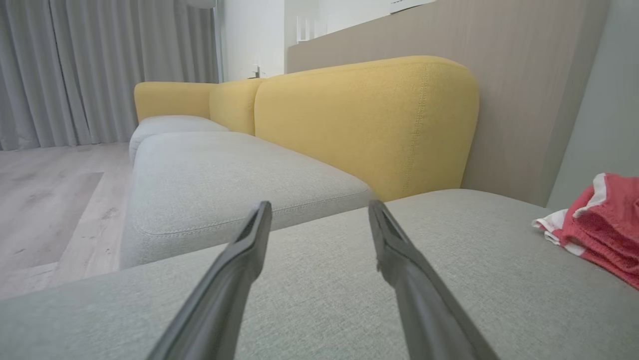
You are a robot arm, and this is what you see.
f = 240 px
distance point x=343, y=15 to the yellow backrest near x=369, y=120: 1182 millimeters.
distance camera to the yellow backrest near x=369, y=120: 709 millimeters.
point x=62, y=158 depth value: 2017 millimeters.
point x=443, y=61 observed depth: 624 millimeters.
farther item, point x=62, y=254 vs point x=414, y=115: Point x=62, y=254.
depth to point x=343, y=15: 1492 millimeters.
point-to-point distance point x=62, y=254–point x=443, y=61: 1388 millimeters.
